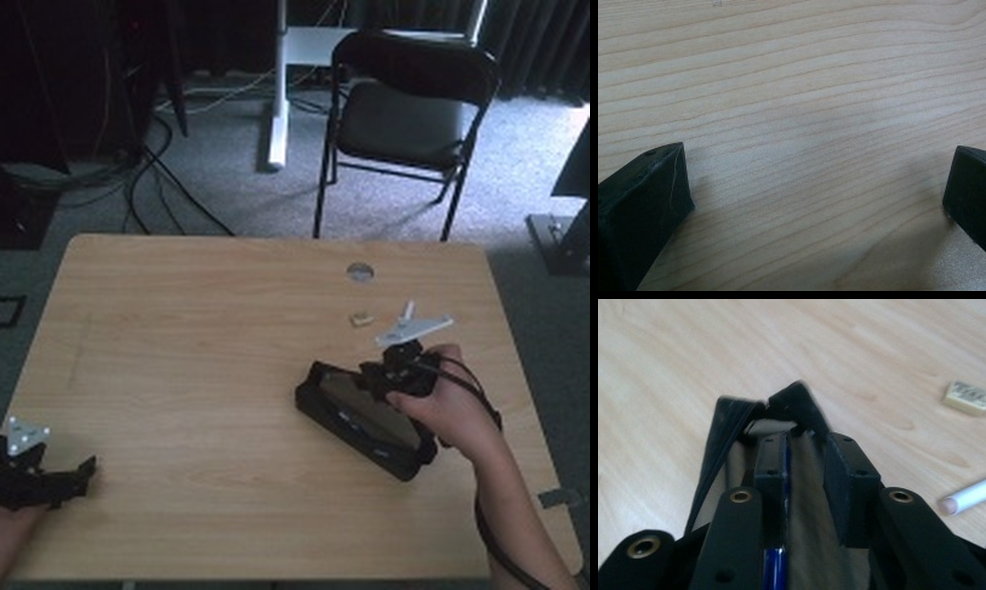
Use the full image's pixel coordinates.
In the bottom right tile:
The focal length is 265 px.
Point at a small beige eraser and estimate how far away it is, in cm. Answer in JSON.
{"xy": [967, 396], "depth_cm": 22.5}
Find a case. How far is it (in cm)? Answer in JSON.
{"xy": [725, 426], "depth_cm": 16.1}
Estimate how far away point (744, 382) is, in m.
0.258
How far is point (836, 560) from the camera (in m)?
0.186
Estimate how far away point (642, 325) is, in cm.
30.2
